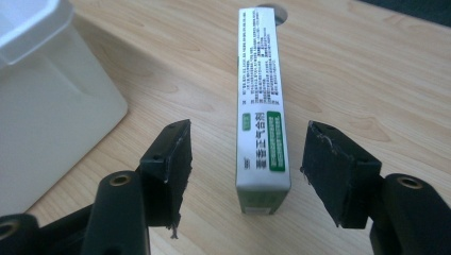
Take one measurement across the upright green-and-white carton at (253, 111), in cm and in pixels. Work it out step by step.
Physical size ≈ 2.6 cm
Edges: (237, 111), (283, 111)
Apparent size = 283 - 237 = 46 px
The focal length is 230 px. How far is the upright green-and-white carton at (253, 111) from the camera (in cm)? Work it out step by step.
Distance from the camera = focal length × physical size / apparent size = 230 × 2.6 / 46 = 13.0 cm
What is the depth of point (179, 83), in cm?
26.7
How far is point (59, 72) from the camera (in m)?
0.161
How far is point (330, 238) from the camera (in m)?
0.183
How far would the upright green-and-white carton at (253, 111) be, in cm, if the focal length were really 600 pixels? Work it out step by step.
Distance from the camera = focal length × physical size / apparent size = 600 × 2.6 / 46 = 33.9 cm
